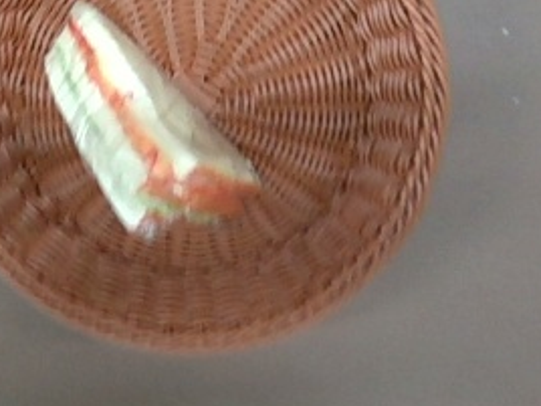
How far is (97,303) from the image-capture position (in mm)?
481

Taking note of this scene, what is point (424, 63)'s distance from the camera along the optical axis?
17.18 inches

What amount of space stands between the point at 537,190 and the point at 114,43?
28.4 centimetres

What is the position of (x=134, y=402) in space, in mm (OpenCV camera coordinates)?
(-98, 144, 551)

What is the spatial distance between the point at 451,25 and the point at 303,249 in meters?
0.16

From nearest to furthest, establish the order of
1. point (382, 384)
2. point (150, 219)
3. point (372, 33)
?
point (150, 219), point (372, 33), point (382, 384)

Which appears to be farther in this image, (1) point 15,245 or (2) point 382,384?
(2) point 382,384

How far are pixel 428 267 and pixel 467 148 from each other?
82mm

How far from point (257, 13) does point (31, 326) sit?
10.29 inches

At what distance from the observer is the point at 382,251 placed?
466 mm

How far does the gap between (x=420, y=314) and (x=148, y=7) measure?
0.27 meters

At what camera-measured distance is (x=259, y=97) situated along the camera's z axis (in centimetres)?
47.6

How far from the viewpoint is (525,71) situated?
0.50m

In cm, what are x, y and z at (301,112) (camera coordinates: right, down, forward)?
(1.8, -5.5, 48.1)

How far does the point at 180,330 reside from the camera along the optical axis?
48.3 cm

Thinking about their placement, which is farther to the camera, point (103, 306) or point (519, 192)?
point (519, 192)

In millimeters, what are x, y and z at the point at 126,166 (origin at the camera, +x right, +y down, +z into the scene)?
(-71, -18, 380)

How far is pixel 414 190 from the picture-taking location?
0.46 meters

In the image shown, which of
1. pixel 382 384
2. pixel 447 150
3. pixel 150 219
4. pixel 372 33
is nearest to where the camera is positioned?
pixel 150 219

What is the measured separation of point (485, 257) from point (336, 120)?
14.0 cm

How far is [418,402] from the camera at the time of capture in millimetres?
561

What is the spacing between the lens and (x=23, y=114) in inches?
18.70

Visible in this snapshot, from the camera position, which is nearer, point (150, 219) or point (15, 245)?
point (150, 219)
